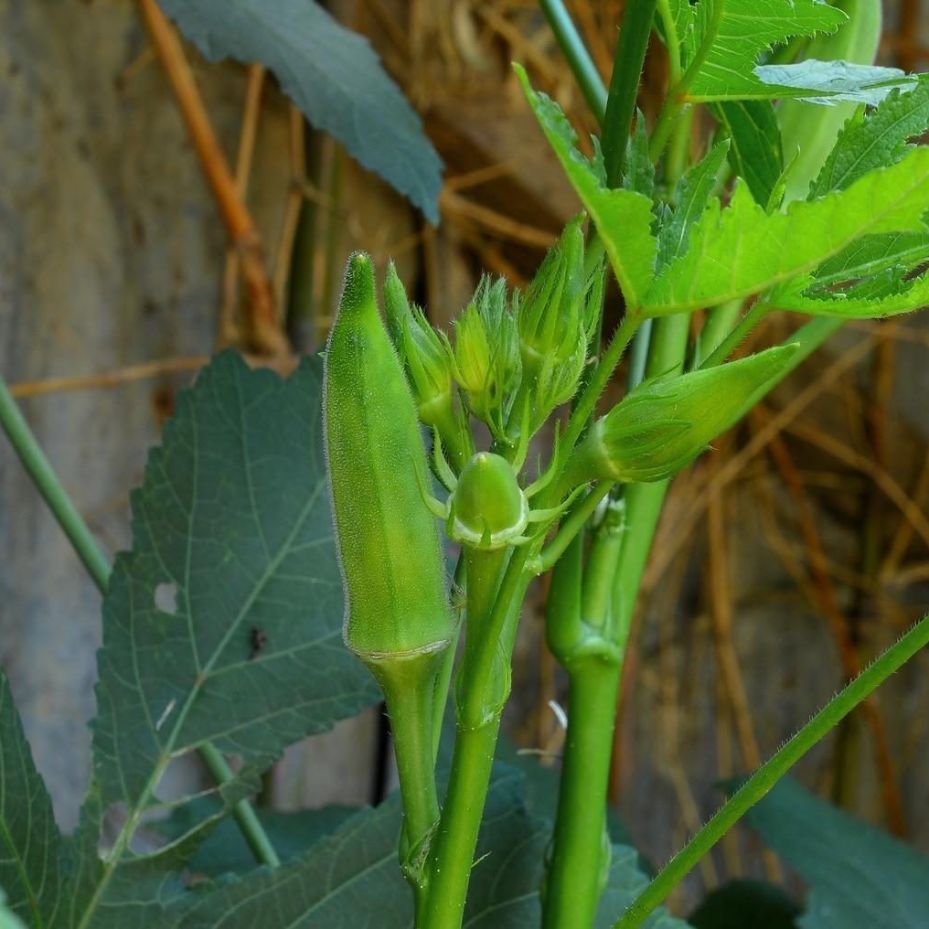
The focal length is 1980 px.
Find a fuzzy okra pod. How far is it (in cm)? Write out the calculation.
Position in the image: (384, 539)
Edge pixels: (352, 258), (417, 880)
Span in the image = √((417 − 352)² + (880 − 258)²) = 625 px
Real span ≈ 13.7 cm
Distance = focal length × real span / span in the image = 1980 × 13.7 / 625 = 43.4 cm
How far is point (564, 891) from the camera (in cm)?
50.2
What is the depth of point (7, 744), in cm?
52.2
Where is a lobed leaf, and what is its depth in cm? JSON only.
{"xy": [802, 231], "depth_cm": 40.1}
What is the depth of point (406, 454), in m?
0.430
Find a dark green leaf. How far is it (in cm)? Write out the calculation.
Position in the image: (219, 602)
Edge pixels: (83, 925), (304, 358)
Span in the image = √((304 − 83)² + (925 − 358)²) = 609 px
Real span ≈ 17.4 cm
Distance = focal length × real span / span in the image = 1980 × 17.4 / 609 = 56.6 cm
